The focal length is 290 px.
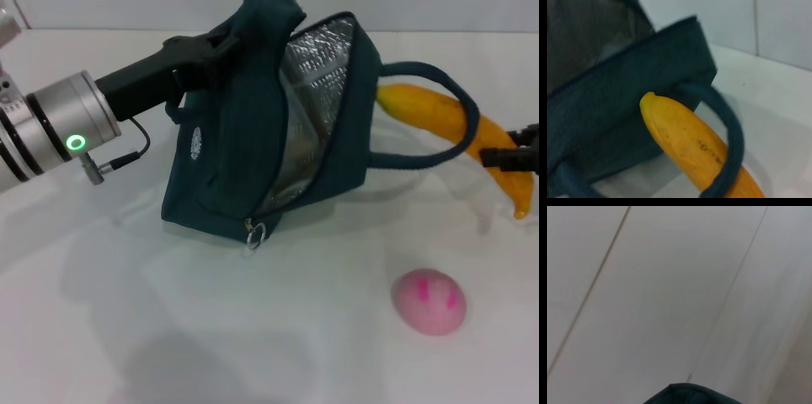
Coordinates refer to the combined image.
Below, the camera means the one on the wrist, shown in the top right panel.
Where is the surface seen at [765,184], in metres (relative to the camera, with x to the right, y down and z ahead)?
(0.090, 0.089, 0.306)

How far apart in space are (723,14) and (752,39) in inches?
2.31

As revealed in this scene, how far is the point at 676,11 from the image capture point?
0.529 meters

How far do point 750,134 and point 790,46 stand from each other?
5.04 inches

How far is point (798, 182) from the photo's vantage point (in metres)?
0.296

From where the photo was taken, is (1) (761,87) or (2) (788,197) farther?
(1) (761,87)

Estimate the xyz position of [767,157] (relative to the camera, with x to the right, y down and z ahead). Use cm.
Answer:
(9.9, 6.6, 33.0)

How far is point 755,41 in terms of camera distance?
42.7cm

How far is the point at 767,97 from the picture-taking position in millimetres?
394

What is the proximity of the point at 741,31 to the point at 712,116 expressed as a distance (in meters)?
0.138

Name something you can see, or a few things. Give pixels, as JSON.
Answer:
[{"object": "loop handle", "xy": [730, 142]}, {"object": "banana", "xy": [694, 147]}]

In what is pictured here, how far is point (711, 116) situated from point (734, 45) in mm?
135

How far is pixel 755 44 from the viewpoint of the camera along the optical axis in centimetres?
43.1

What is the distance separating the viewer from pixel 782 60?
408 millimetres

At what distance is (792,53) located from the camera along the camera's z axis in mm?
387

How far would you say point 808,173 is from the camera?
0.299 m

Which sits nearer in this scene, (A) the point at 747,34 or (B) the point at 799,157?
(B) the point at 799,157

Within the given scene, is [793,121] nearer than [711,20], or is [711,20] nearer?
[793,121]
